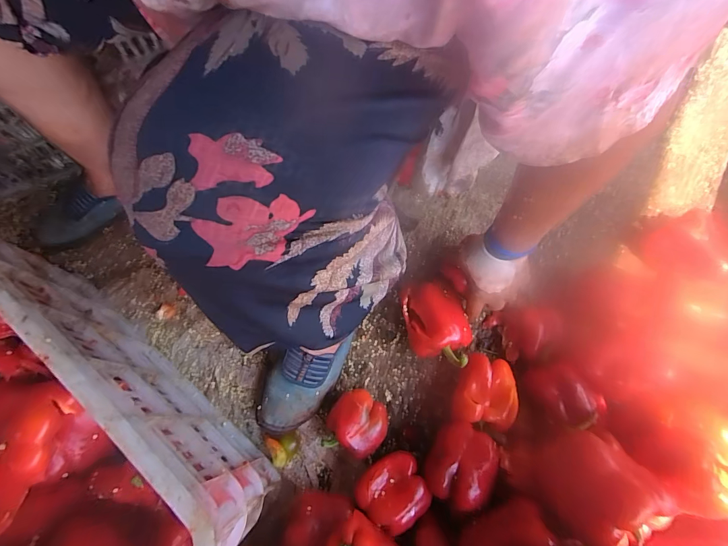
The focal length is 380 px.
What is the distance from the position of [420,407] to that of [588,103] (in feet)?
1.589

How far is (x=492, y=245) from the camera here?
459mm

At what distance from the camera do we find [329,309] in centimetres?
26.3

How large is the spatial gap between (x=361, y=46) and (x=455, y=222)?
1.719ft

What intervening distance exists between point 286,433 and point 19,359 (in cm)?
33.3

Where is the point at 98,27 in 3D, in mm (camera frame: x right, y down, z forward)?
(-264, -244, 376)

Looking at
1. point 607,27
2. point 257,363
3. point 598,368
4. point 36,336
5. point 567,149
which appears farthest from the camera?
point 257,363

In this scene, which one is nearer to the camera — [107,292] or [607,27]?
[607,27]

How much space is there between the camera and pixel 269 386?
585 mm

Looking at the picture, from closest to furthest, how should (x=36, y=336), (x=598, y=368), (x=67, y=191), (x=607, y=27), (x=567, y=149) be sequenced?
(x=607, y=27), (x=567, y=149), (x=36, y=336), (x=598, y=368), (x=67, y=191)

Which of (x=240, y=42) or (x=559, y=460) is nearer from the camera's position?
(x=240, y=42)

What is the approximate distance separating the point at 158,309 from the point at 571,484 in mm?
625

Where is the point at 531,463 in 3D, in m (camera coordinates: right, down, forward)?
(0.208, 0.237, 0.470)

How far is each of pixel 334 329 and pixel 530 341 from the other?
417 millimetres

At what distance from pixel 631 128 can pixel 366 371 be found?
468 millimetres

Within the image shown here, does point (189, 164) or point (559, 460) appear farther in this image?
point (559, 460)

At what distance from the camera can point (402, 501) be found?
0.468 meters

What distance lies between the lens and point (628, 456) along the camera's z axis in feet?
1.365

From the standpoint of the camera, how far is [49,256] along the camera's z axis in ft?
2.036

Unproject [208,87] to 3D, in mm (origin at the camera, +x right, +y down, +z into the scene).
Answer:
(-68, -81, 164)

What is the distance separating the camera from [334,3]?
0.533ft

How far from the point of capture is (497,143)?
0.851 feet

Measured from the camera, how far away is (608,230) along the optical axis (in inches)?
27.01
